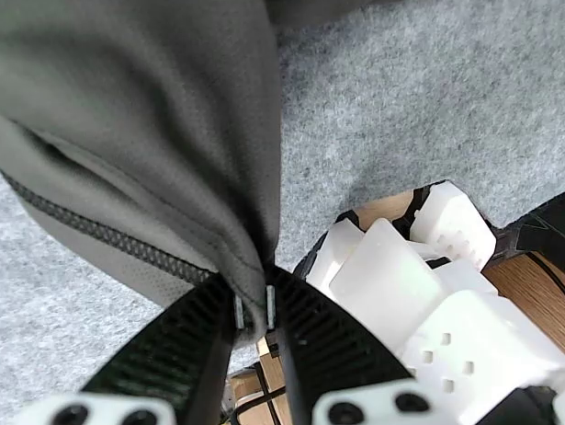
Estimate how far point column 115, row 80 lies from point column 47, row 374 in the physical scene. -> About 155mm
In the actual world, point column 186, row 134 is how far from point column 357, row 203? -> About 98mm
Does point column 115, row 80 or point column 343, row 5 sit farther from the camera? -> Point column 343, row 5
